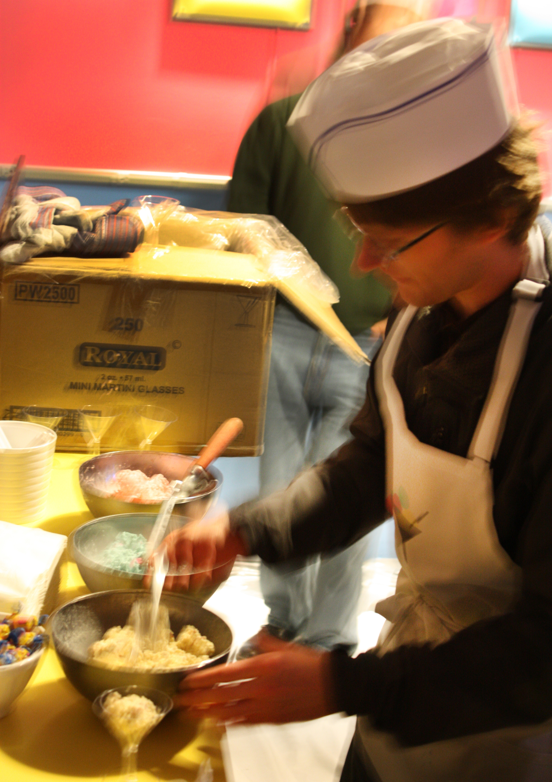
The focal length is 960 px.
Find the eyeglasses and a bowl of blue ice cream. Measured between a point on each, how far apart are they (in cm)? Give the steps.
Eyeglasses: at (375, 246), depth ≈ 110.1 cm
Bowl of blue ice cream: at (127, 554), depth ≈ 123.9 cm
Gap in the image plane ≈ 48.3 cm
Depth gap = 123.9 - 110.1 = 13.8 cm
Straight-line distance = √(gap in the image plane² + depth gap²) = √(48.3² + 13.8²) = 50.2 cm
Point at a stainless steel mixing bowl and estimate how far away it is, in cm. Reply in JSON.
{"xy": [114, 613], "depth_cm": 110.7}
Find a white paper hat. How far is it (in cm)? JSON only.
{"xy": [403, 109], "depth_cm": 105.4}
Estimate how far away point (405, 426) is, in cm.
121.1
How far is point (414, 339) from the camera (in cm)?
124.5
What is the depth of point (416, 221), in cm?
104.8
